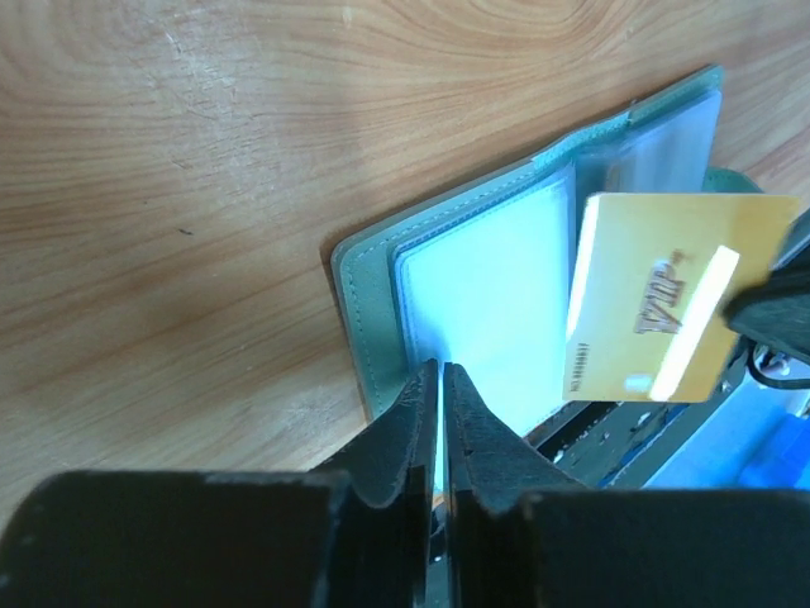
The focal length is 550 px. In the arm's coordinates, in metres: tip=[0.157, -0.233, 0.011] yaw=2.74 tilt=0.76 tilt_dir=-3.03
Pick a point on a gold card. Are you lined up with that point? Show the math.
Gold card: pixel (673, 247)
Spot straight below the gripper: (421, 360)
Offset right in the picture ≈ 0.065 m
Offset up in the picture ≈ 0.029 m
Picture right, in the arm's axes = (cos(yaw), sin(yaw)) = (cos(2.74), sin(2.74)) = (-0.920, 0.391)
Picture up, in the arm's axes = (-sin(yaw), cos(yaw)) = (-0.391, -0.920)
Move = offset right × picture right + offset up × picture up = 0.065 × (-0.920, 0.391) + 0.029 × (-0.391, -0.920) = (-0.071, -0.001) m
New position = tip + move = (0.157, -0.233) + (-0.071, -0.001) = (0.086, -0.234) m
Length of the move = √((-0.071)² + (-0.001)²) = 0.071 m
Lined up (within 0.02 m)? 0.071 ≥ 0.02, so no
